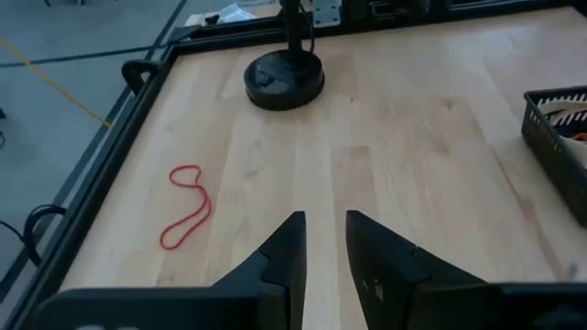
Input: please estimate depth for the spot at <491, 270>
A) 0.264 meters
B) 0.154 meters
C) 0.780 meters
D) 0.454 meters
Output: A
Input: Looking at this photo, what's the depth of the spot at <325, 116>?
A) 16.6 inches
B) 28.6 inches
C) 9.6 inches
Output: A
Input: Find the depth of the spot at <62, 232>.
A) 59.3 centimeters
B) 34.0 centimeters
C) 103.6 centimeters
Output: B
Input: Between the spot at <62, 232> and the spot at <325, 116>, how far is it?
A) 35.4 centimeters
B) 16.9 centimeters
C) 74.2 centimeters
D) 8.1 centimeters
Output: A
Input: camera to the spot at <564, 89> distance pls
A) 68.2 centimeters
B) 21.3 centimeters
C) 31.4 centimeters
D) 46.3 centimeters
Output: C
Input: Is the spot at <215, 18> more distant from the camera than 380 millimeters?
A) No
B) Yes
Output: B
